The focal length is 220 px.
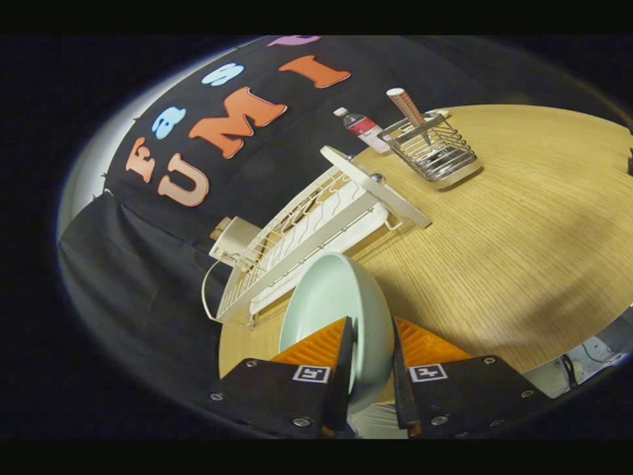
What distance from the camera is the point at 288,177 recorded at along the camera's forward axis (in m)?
0.802

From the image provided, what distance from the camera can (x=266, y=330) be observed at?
371 mm

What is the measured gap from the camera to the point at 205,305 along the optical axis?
1.281 feet

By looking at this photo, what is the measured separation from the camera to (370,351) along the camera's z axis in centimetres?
8.9

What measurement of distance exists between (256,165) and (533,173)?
0.824 metres

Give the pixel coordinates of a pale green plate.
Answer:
(337, 309)

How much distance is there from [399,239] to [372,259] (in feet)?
0.140

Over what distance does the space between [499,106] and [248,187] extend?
0.865 m

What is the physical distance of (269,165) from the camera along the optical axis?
30.33 inches

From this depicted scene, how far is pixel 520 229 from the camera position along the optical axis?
0.108 m

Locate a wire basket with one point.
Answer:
[440,156]

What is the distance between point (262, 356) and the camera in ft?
1.092

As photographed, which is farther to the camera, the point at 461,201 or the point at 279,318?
the point at 279,318

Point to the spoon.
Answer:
[409,109]

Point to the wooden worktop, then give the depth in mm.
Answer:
(528, 251), 96 mm

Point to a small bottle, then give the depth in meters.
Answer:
[361, 126], 0.419 meters

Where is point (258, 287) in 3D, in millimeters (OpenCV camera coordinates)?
(-88, 83, 307)

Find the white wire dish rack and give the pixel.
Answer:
(304, 237)

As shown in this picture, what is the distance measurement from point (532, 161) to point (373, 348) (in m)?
0.239

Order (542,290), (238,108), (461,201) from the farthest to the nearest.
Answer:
(238,108), (461,201), (542,290)

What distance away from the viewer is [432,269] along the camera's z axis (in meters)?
0.163

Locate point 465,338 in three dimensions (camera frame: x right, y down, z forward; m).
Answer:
(0.095, 0.078, 0.103)

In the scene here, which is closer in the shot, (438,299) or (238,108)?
(438,299)
